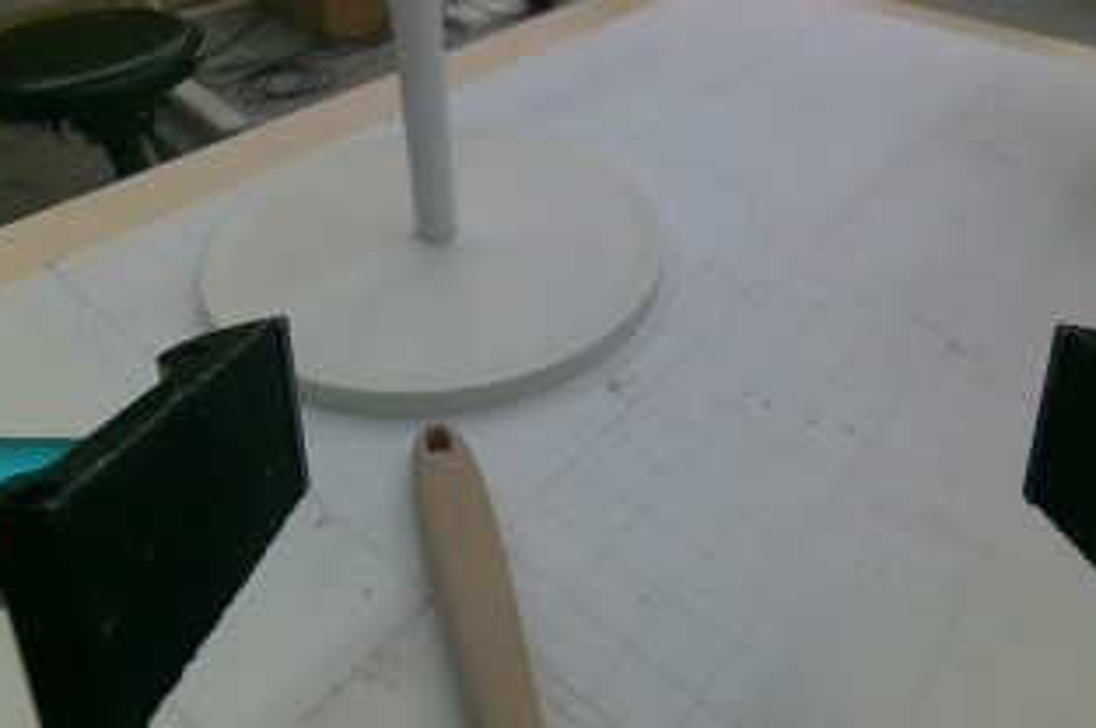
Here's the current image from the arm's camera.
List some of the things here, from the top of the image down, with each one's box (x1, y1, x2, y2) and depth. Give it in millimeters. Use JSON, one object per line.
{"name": "white round base stand", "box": [200, 133, 665, 416], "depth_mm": 341}
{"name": "beige handled utensil", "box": [413, 424, 543, 728], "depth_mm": 228}

